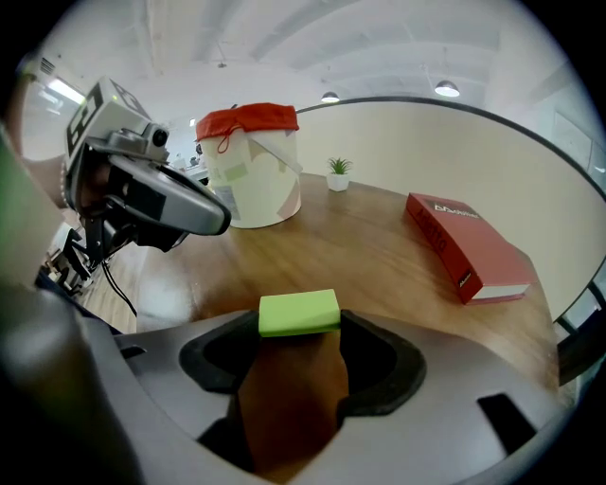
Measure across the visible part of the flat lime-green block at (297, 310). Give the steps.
True span: about 3.0 cm
Opposite edges: (296, 292), (300, 335)
Apparent span = sqrt((300 - 296)^2 + (335 - 292)^2) = 43 px
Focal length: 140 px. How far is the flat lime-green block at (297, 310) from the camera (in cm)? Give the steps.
Depth = focal length * true span / apparent span = 140 * 3.0 / 43 = 9.8 cm
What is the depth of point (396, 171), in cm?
34.1
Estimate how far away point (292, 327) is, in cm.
8.7
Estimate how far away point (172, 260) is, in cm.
19.5
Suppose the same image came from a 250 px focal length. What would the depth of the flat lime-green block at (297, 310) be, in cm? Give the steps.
Depth = focal length * true span / apparent span = 250 * 3.0 / 43 = 17.4 cm
